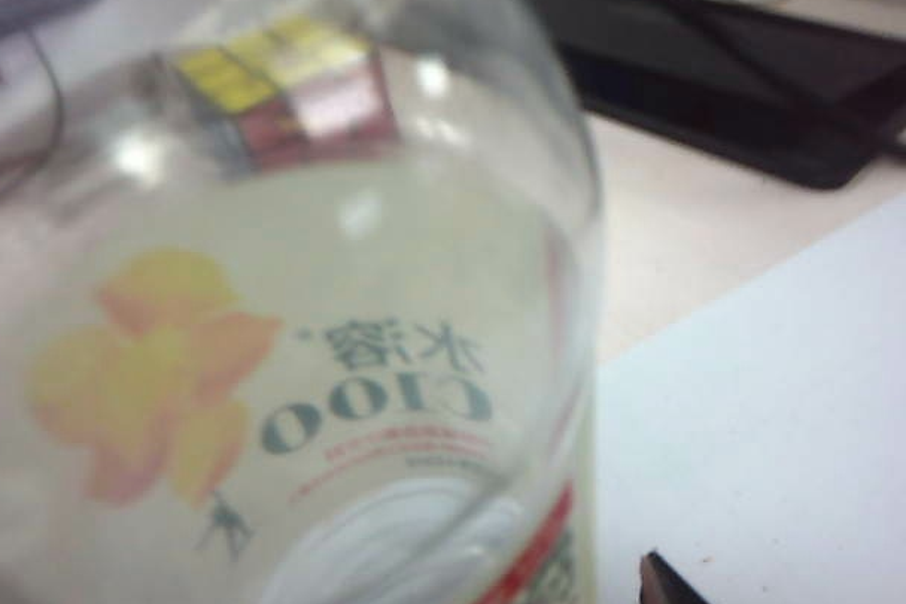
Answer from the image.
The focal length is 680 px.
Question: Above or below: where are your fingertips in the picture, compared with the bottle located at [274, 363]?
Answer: below

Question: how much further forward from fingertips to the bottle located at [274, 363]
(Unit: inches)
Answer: 3.8

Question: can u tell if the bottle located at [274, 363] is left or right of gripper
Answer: left

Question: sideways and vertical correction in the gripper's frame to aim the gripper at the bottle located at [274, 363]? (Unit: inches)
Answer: left by 1.6, then down by 1.6

